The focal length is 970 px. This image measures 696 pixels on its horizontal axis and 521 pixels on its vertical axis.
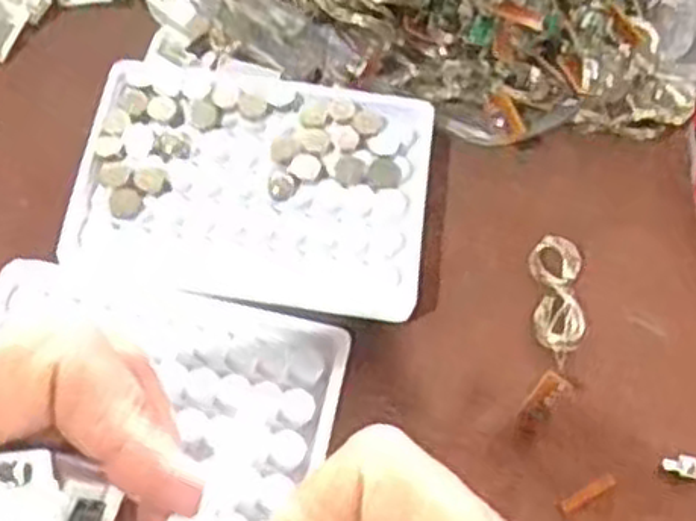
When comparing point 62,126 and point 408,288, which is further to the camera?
point 62,126

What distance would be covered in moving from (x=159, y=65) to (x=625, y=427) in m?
0.229

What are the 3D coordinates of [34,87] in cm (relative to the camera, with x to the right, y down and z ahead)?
(-13.3, -7.3, 40.7)

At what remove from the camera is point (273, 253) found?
0.361 metres

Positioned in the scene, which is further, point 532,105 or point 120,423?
point 532,105

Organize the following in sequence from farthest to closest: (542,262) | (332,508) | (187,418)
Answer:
(542,262)
(187,418)
(332,508)

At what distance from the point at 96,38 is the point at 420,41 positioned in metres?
0.141

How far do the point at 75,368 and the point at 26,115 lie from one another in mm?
235

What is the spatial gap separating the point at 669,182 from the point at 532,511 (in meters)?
0.152

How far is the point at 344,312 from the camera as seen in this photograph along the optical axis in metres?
0.356

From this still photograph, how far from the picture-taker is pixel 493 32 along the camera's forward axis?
40.2cm

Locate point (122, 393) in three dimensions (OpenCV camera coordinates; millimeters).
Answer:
(-47, 28, 202)

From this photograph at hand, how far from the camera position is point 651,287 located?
1.263 ft

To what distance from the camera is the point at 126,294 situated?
357 mm

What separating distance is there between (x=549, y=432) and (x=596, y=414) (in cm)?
2.0

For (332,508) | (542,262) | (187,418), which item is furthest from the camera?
(542,262)

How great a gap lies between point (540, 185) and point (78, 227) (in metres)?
0.187

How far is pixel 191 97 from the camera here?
15.18 inches

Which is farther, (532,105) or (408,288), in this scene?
(532,105)

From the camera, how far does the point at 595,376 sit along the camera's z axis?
1.202ft

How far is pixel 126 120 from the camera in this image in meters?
0.377

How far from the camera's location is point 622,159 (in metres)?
0.411

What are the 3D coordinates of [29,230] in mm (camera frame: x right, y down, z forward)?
(-126, -12, 381)
